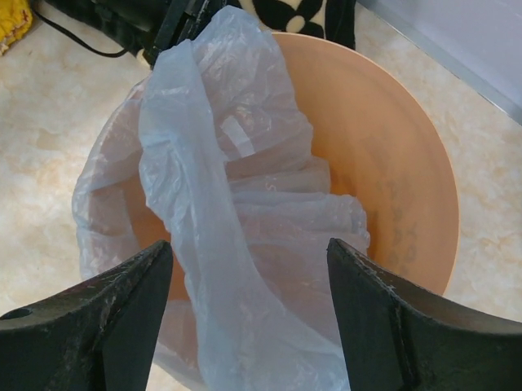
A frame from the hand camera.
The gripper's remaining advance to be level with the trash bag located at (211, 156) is 60 mm.
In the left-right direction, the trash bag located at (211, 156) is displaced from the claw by 22 mm to the left.
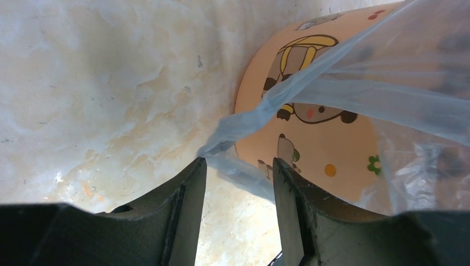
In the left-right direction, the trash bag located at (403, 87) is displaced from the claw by 76 mm to the right.
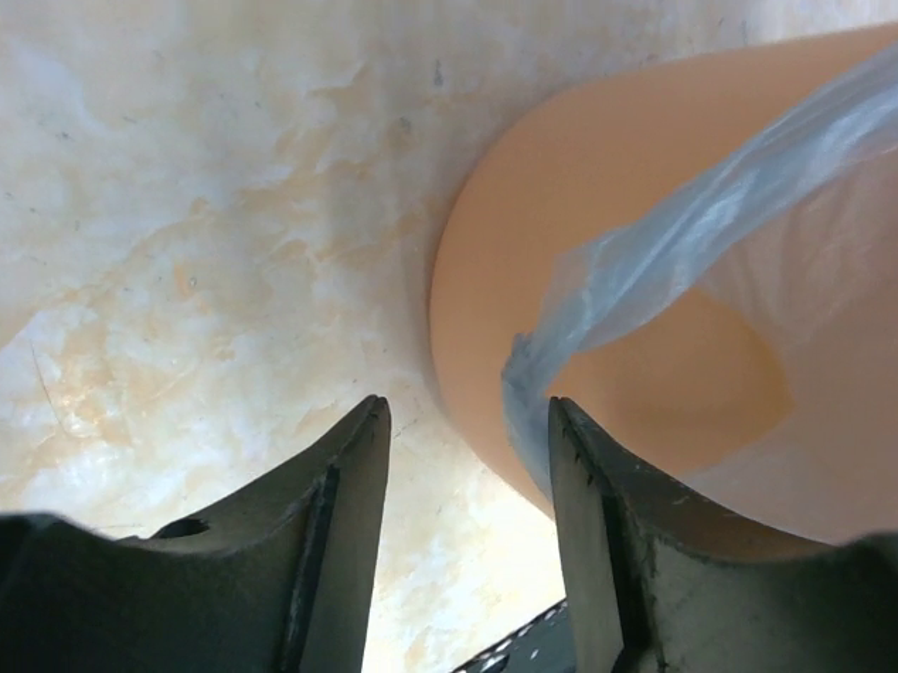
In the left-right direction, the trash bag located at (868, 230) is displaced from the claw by 80 mm to the right.
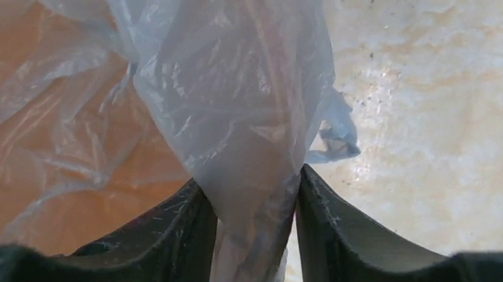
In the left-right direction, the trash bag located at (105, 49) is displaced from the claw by 101 mm to the left.
